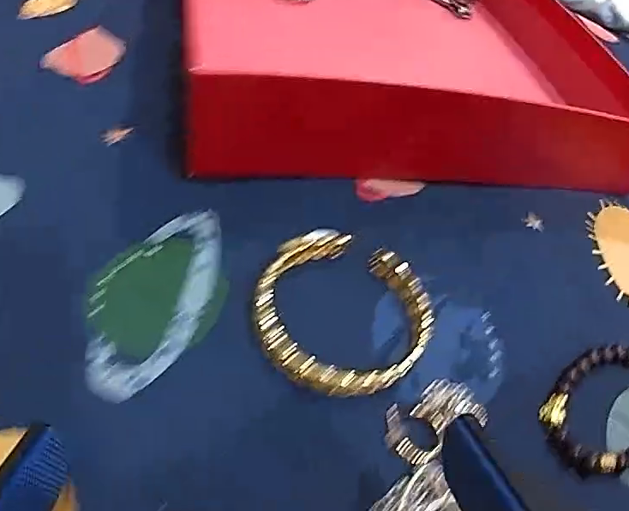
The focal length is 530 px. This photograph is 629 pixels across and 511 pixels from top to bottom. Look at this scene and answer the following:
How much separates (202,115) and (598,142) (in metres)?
0.178

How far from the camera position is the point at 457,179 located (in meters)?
0.226

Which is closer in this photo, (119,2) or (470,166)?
(470,166)

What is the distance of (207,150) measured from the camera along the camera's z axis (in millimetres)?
189

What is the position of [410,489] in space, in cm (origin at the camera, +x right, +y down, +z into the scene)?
(3.1, 7.0, 14.7)

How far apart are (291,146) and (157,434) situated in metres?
0.114

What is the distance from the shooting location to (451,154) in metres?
0.213

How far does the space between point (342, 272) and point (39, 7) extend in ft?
0.826

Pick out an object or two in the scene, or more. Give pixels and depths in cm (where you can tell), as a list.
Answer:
- red tray (387,139): 20.2 cm
- gold chain bracelet (340,315)
- dark bead bracelet (606,409)

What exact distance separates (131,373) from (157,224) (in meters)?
0.059

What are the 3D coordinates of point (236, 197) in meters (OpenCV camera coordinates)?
(-0.029, -0.022, 0.200)

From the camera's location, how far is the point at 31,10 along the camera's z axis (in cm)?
26.6

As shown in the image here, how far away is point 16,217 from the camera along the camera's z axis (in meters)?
0.174

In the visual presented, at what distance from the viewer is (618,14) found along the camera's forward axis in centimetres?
43.2

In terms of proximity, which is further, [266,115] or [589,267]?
[589,267]

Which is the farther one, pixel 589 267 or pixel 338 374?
pixel 589 267

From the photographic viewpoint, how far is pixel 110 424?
139mm

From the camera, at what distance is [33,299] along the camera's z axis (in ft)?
0.512
